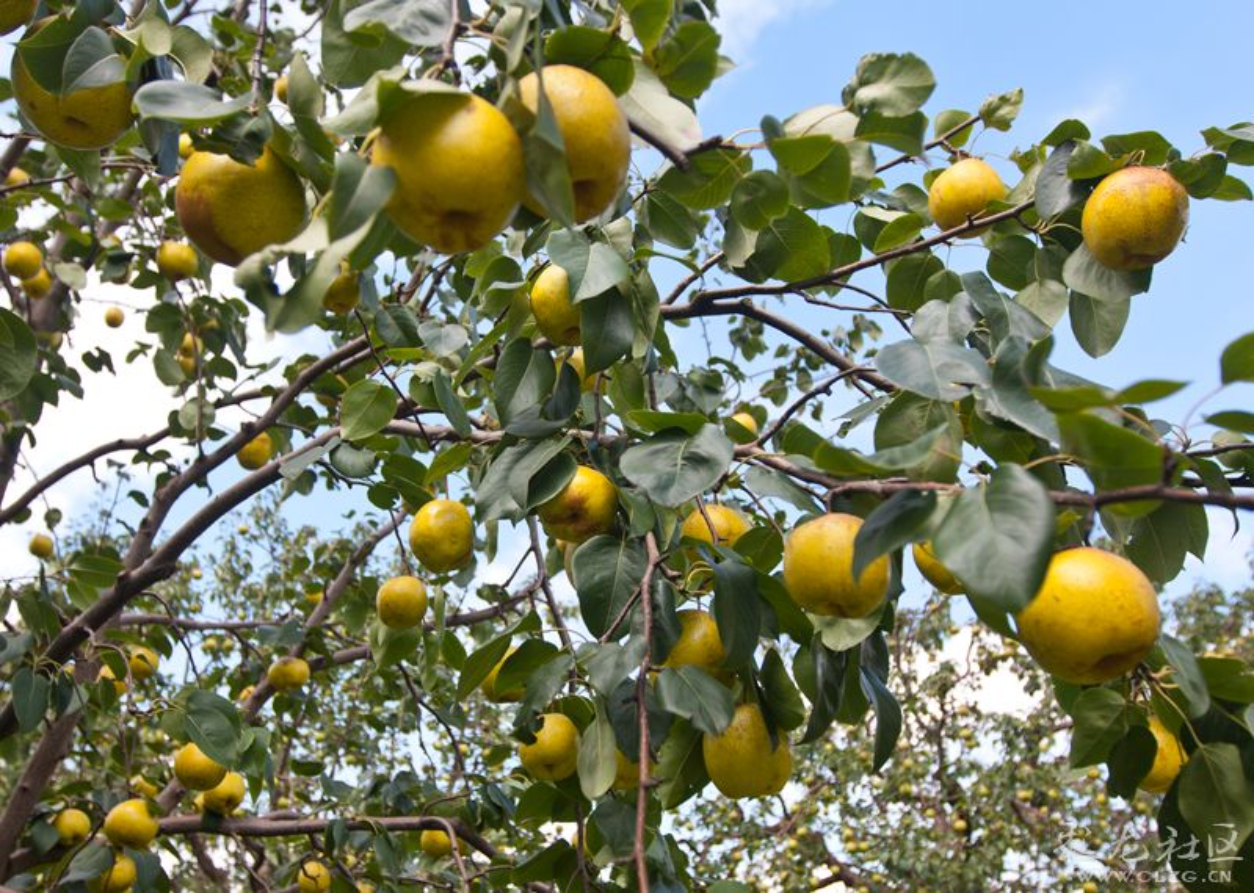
Which is farther out, the yellow pear seen at (452, 169) or the spot at (753, 738)? Tell me briefly.

The spot at (753, 738), it's more distant.

distance from camera to the green leaf seen at (999, 538)? Tell me briefly.

73.5 cm, roughly.

please estimate depth for the spot at (394, 13)
Tell me briefly.

Close to 81.7 cm.

How far does the spot at (428, 3) sit from the green leaf seen at (999, 538)? Tell me briefly.

43.4 cm or so.

Please estimate how far the spot at (833, 589) lies from the yellow pear seen at (452, 169). Tell me briefly.

Close to 40.1 cm.

I need to know: is the spot at (428, 3) nearer the camera than the spot at (833, 589) is? (yes/no)

Yes

For the log: distance between the spot at (394, 13) and the spot at (753, 738)? Tell me briefly.

Best guess: 56.8 cm.

